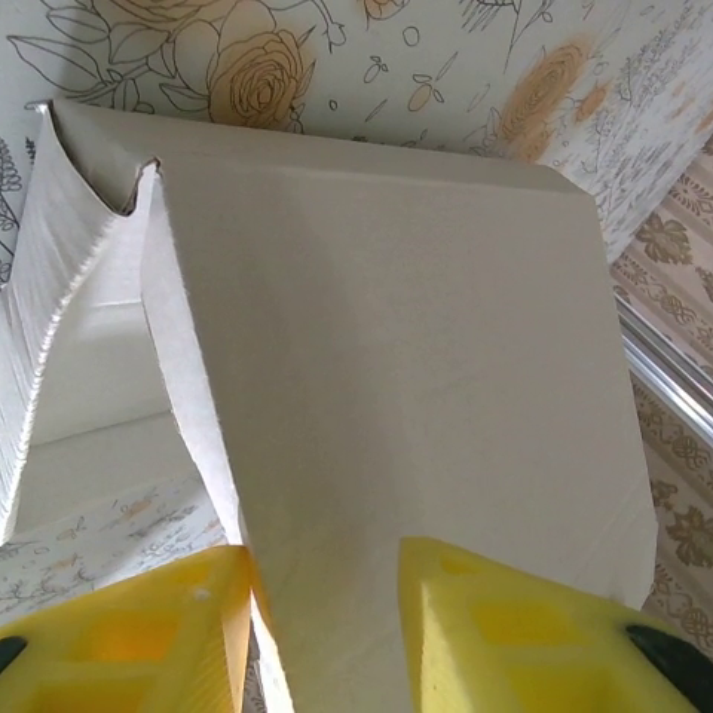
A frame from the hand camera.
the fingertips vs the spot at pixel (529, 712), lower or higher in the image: higher
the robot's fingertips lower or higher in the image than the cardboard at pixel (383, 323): lower
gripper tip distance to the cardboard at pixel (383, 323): 5 cm
